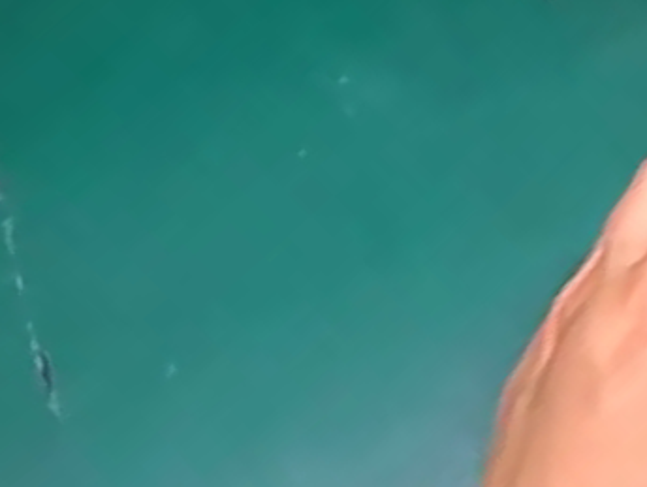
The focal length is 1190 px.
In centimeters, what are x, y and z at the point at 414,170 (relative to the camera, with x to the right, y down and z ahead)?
(2.6, -2.1, 33.8)

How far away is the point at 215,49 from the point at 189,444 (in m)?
0.118

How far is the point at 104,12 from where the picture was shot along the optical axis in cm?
37.7

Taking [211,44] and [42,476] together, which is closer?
[42,476]

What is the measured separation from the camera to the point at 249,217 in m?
0.340

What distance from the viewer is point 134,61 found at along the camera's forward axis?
1.209ft

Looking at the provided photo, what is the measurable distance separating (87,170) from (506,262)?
0.409ft

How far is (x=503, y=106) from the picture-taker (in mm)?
341

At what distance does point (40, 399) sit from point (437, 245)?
0.113 m

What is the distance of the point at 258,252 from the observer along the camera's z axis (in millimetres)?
335

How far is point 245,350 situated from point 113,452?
0.137 ft

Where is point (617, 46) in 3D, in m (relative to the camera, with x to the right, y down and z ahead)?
(0.086, -0.058, 0.339)

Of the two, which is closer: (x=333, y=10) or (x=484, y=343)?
(x=484, y=343)

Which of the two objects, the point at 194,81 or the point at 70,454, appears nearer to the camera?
the point at 70,454

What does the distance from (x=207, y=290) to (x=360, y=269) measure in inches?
1.65

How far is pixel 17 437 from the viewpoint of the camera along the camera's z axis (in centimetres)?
33.3

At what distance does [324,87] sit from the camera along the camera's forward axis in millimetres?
351

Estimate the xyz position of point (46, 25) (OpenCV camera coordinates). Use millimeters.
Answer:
(-85, -68, 380)

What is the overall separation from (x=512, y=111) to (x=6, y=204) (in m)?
0.148

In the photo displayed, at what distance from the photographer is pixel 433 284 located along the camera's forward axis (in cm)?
32.7

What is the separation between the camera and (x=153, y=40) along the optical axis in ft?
1.210
